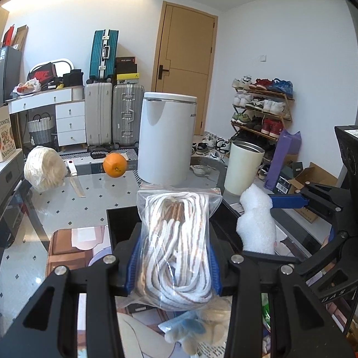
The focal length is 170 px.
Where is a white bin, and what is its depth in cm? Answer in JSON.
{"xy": [166, 141], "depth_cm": 37.9}
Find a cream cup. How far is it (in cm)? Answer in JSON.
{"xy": [244, 168], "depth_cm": 36.5}
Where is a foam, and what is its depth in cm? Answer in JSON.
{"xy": [256, 220], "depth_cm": 14.2}
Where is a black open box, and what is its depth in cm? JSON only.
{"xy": [119, 223], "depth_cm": 21.9}
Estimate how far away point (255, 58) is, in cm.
143.7
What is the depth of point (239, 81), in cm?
149.1
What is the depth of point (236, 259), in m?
0.076
